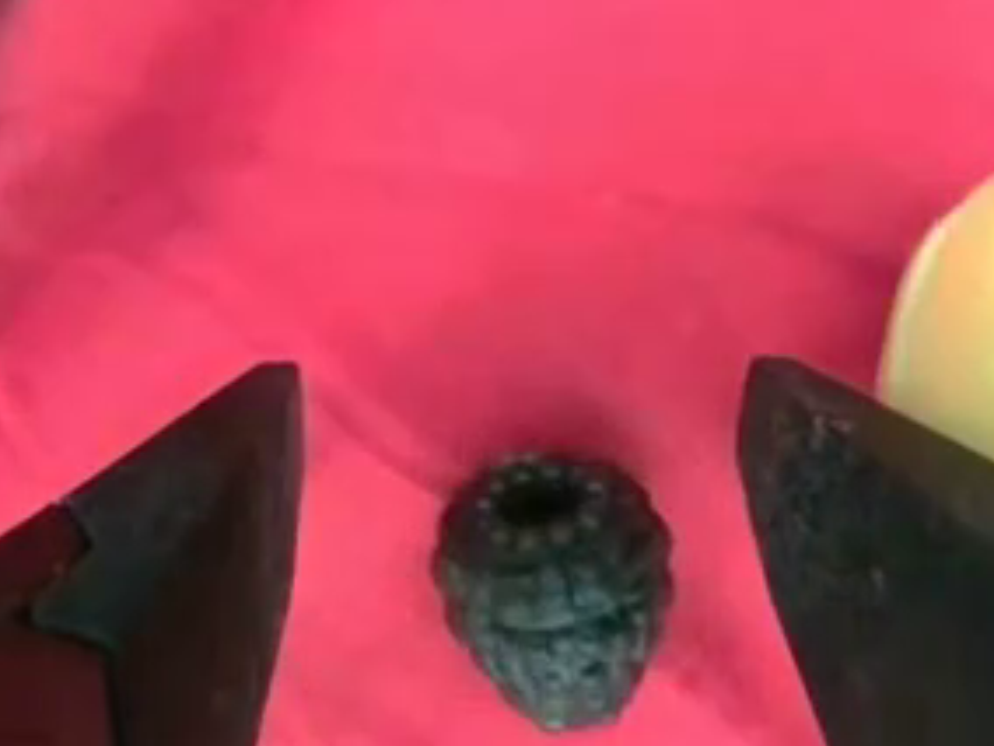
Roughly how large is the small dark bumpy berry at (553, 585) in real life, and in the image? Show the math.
Real size ≈ 2.7 cm
Edges: (553, 460), (553, 730)
Size in pixels = 730 - 460 = 270 px
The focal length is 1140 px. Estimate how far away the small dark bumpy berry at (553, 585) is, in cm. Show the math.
Depth = focal length * real size / size in pixels = 1140 * 2.7 / 270 = 11.4 cm
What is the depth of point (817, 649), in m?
0.086
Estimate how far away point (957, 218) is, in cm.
9.8
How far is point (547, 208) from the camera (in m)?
0.124
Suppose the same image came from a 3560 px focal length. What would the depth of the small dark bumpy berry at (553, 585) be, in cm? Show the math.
Depth = focal length * real size / size in pixels = 3560 * 2.7 / 270 = 35.6 cm
